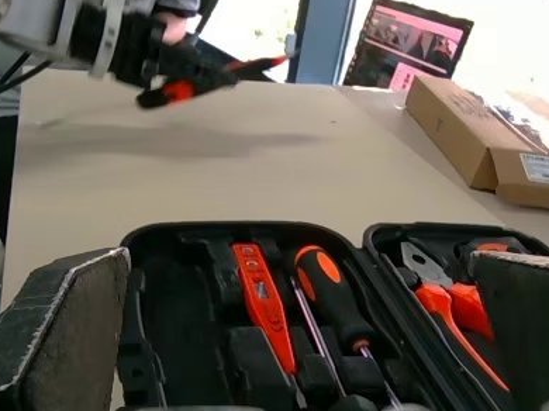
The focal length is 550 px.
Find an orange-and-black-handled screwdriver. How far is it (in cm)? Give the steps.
Location: (323, 282)
Edge pixels: (328, 323), (356, 304)
Apparent size = √((356 − 328)² + (323 − 304)²) = 34 px
Real size ≈ 1.9 cm
Depth = focal length × real size / apparent size = 550 × 1.9 / 34 = 30.7 cm
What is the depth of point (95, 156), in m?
0.44
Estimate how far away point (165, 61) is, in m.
0.47
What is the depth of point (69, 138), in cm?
46.9
